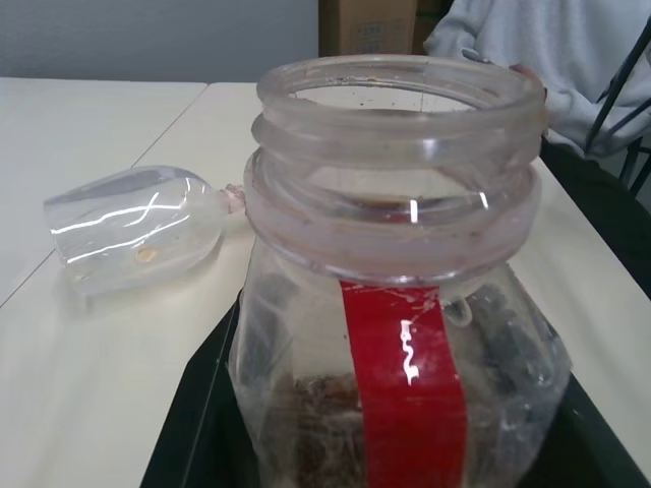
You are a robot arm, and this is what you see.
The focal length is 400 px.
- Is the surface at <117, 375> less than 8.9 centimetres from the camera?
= No.
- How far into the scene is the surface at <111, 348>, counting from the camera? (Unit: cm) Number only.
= 21.8
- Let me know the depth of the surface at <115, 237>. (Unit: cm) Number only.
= 21.9
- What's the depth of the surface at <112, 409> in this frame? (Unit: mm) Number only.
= 191
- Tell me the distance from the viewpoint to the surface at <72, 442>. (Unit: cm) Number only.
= 17.8
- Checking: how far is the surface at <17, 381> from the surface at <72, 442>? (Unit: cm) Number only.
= 5.3
